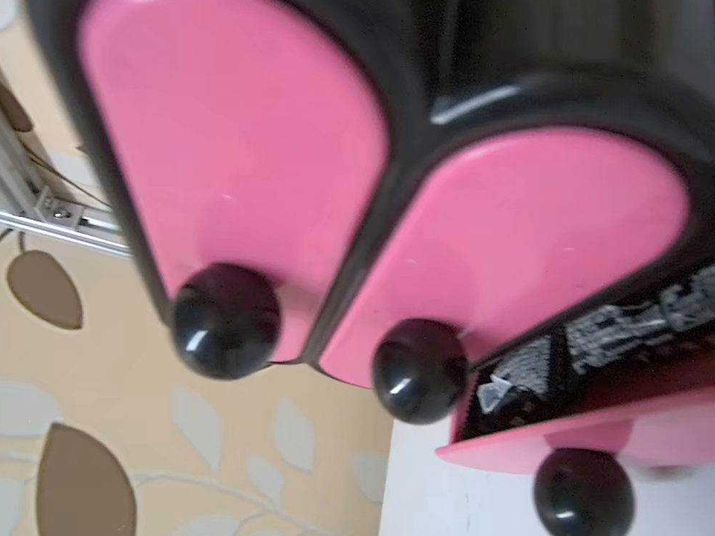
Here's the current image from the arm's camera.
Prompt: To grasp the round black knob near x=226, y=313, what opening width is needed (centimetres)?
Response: 2.7

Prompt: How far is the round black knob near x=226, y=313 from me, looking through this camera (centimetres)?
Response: 12.2

